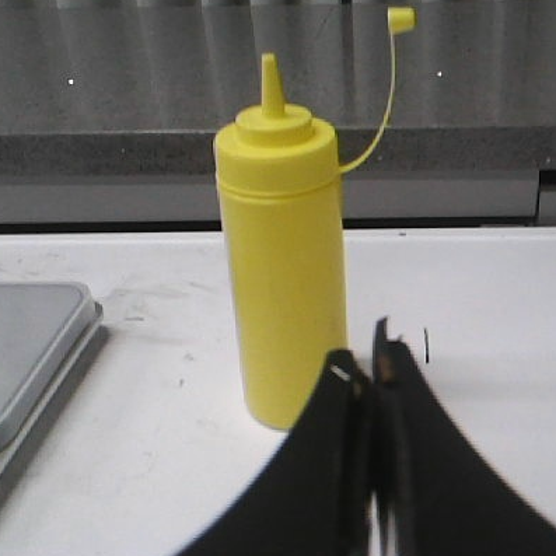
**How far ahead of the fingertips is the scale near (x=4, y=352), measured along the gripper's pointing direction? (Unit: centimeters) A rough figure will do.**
25

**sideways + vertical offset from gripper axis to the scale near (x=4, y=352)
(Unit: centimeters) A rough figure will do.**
21 left and 15 down

